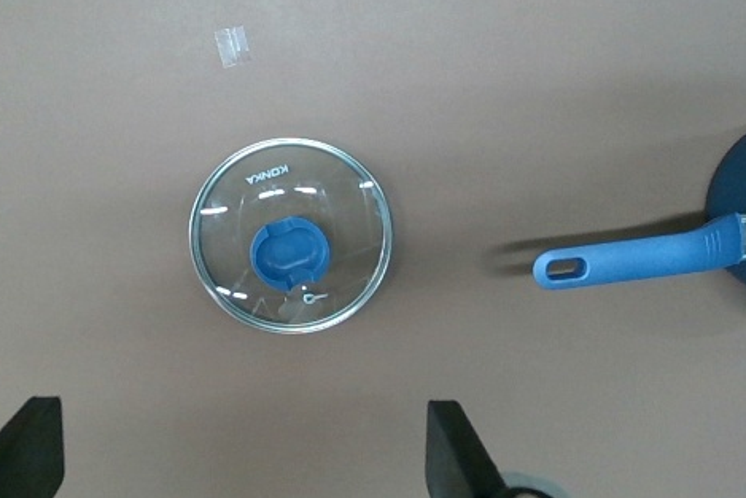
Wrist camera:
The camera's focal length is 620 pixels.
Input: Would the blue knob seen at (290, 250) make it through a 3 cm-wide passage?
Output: no
